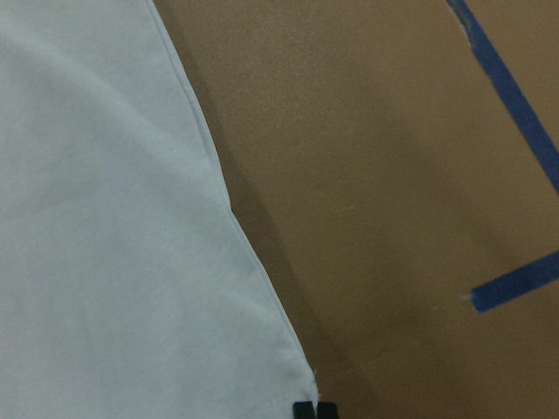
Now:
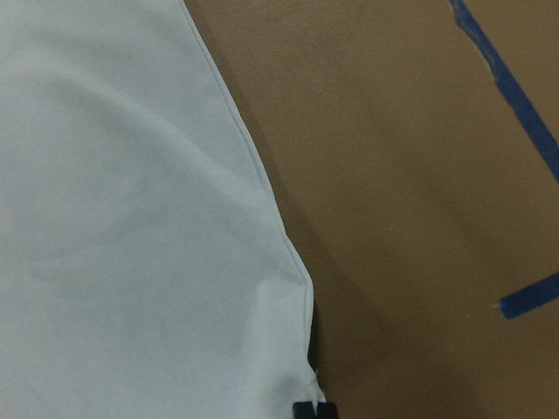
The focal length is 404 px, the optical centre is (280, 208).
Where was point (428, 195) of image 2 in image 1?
[395, 171]
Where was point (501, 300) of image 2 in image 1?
[473, 291]
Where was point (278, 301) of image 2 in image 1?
[219, 288]
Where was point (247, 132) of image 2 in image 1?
[193, 94]
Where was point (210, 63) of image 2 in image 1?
[155, 16]
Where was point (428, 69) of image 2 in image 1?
[399, 32]
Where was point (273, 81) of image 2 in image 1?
[226, 39]
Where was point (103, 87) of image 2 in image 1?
[30, 39]
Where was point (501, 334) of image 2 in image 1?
[472, 329]
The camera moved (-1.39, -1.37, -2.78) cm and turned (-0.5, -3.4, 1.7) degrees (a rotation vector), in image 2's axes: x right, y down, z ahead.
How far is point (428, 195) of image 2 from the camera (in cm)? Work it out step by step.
Same point in image 1: (395, 171)
Lens distortion: small
With the camera's turn undone = (395, 171) rotated by (0.5, 3.4, -1.7) degrees = (420, 163)
Disparity in y = 163 - 195 = -32 px
Pixels from centre = 163 - 208 = -45 px
Depth = (focal length * move down - pixels from centre * move ahead) / disparity = (404 * (-1.37) - (-45) * (-2.78)) / (-32) = (-553.48 - 125.1) / (-32) = -678.58 / (-32) = 21.2 cm
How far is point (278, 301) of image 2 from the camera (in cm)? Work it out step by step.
Same point in image 1: (219, 288)
Lens distortion: small
With the camera's turn undone = (219, 288) rotated by (0.5, 3.4, -1.7) degrees = (246, 285)
Disparity in x = 246 - 278 = -32 px
Pixels from centre = 246 - 280 = -34 px
Depth = (focal length * move right - pixels from centre * move ahead) / disparity = (404 * (-1.39) - (-34) * (-2.78)) / (-32) = (-561.56 - 94.52) / (-32) = -656.08 / (-32) = 20.5 cm
